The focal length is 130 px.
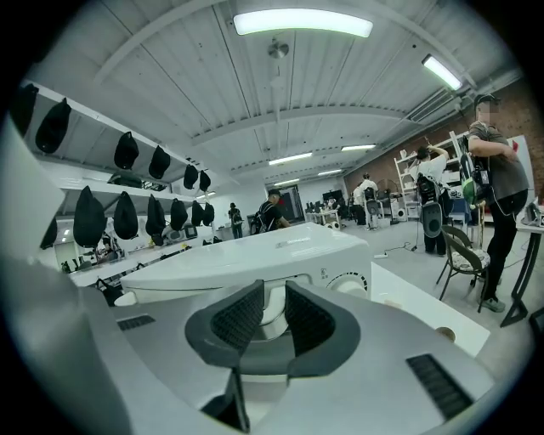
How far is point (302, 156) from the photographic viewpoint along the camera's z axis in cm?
330.1

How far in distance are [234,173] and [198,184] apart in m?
2.883

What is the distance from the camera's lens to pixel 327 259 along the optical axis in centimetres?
11.7

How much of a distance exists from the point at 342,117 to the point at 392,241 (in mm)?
2938

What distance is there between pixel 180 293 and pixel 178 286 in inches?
0.40

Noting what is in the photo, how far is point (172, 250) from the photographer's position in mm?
789

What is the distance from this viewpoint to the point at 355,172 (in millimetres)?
4387

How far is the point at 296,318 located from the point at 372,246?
301.7 centimetres

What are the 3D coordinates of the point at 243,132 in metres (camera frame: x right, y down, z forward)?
(-0.640, -1.811, 2.385)

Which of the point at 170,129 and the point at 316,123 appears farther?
the point at 316,123

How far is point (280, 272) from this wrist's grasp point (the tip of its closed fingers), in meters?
0.025

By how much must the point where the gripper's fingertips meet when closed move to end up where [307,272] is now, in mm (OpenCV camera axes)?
(40, 0, 12)

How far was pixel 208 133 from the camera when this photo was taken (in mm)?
2012

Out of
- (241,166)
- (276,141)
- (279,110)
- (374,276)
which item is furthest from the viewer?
(241,166)

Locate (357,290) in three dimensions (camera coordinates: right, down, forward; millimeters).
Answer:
(87, 76, 110)

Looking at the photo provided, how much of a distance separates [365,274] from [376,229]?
4243 mm

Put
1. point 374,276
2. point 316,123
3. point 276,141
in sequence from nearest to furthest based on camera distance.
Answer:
point 374,276, point 316,123, point 276,141

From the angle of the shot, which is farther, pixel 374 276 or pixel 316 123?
pixel 316 123

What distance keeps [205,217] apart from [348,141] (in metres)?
4.551

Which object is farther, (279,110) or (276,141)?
(276,141)

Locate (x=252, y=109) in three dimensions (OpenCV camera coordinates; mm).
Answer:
(-371, -1864, 1782)

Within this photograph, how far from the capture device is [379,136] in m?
3.081

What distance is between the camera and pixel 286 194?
4.525 meters

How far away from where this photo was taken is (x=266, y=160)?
4.016 m

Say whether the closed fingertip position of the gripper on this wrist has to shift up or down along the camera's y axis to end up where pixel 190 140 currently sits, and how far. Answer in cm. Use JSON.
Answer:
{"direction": "up", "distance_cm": 158.0}

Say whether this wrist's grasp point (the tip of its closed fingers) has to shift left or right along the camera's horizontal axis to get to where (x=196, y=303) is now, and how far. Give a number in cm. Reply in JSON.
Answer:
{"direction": "left", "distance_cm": 4.0}

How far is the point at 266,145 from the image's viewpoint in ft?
10.267
